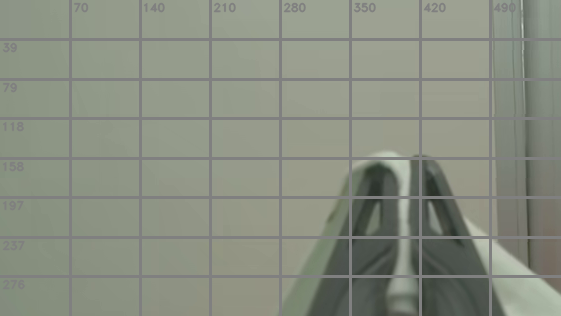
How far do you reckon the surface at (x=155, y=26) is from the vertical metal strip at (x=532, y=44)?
Close to 27.3 cm.

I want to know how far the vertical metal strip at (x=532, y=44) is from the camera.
Depth: 34.9 cm.

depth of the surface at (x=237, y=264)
About 34.9 cm.

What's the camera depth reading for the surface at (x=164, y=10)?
I'd estimate 34.7 cm.

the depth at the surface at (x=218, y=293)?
Close to 34.9 cm.

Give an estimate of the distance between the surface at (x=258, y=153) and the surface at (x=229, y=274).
My estimate is 8.3 cm.

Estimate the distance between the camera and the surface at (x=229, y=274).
It's 35.0 cm away.

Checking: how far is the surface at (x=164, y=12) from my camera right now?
Roughly 34.7 cm from the viewpoint.

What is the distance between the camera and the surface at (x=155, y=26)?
Roughly 34.7 cm from the viewpoint.

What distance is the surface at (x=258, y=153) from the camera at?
Maybe 34.9 cm.

